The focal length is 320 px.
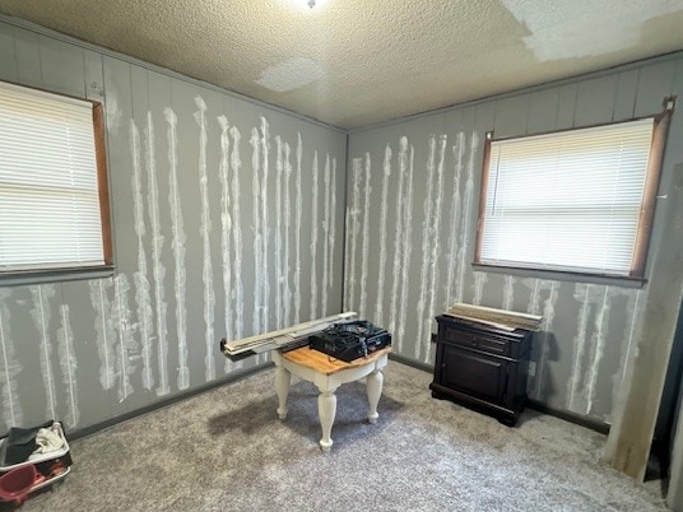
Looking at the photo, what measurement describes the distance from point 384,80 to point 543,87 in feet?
3.89

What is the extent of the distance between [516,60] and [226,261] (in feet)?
8.29

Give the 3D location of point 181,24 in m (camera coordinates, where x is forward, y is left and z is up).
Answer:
(1.76, 0.88, 1.25)

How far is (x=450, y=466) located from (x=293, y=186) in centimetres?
261

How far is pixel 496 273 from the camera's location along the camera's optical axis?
286 cm

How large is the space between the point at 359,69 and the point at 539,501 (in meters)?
2.80

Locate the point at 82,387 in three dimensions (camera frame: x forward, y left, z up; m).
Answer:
(1.93, 1.73, -0.88)

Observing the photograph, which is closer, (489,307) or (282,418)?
(282,418)

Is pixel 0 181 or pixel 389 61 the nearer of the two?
pixel 0 181

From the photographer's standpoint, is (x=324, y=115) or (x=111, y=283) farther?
(x=324, y=115)

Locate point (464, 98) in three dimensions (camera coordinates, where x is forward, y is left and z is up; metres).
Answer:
(2.87, -1.01, 1.30)

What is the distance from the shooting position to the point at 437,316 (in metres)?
2.91

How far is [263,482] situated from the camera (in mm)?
1677

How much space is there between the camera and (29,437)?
162 cm

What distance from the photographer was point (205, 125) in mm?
2496

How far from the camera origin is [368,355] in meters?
2.14

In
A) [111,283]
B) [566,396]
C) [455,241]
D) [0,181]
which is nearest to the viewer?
[0,181]

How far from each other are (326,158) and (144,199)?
1926 millimetres

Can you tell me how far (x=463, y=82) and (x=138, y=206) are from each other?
8.30 feet

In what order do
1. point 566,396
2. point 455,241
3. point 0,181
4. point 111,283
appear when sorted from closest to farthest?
point 0,181 < point 111,283 < point 566,396 < point 455,241

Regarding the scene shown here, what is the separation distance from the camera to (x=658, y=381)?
1.93m

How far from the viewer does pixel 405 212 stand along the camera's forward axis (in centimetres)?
335

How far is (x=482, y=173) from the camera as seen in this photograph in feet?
9.51
